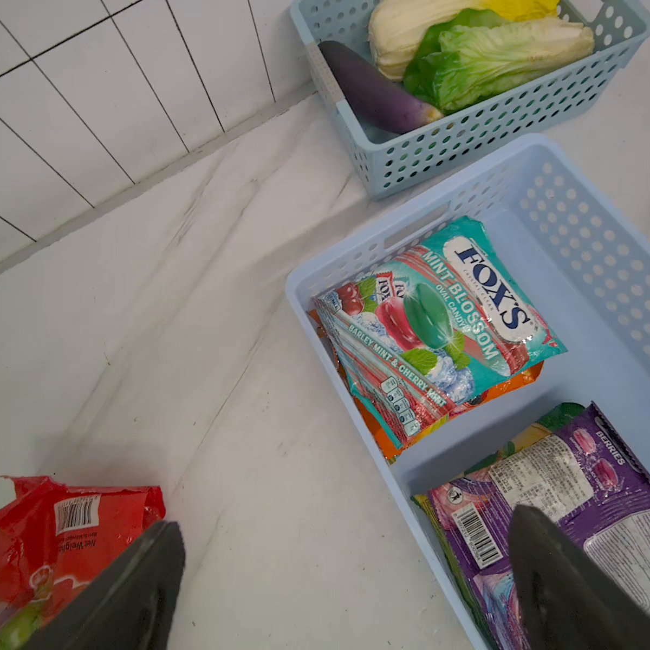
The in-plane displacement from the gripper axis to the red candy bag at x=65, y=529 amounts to 19.7 centimetres left and 16.6 centimetres down.
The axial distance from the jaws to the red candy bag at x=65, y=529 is 12.0 centimetres.
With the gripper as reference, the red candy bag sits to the left.
